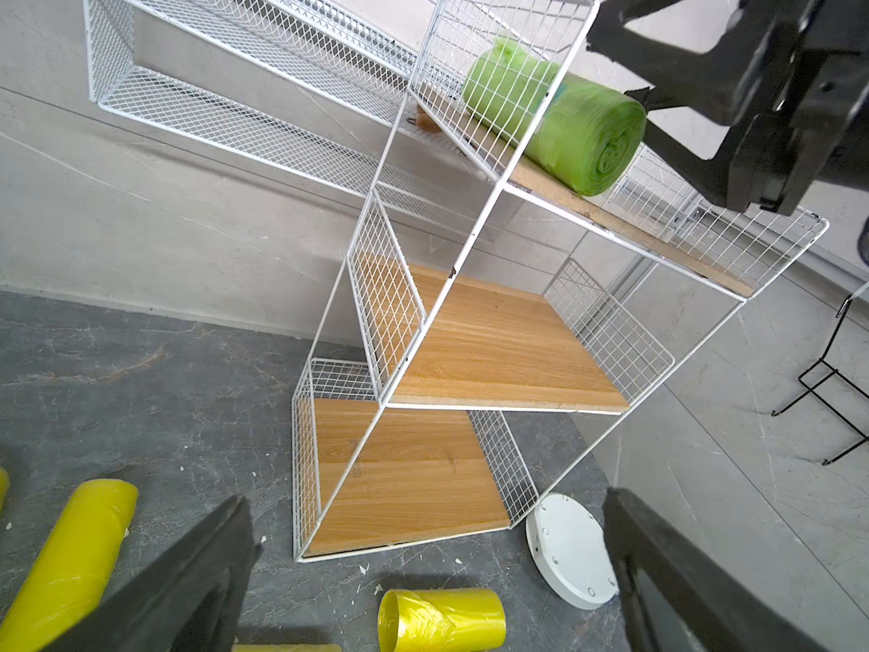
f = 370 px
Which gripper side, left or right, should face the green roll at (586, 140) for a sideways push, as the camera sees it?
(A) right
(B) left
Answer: A
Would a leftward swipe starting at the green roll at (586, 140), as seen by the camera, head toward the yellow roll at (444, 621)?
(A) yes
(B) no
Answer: A
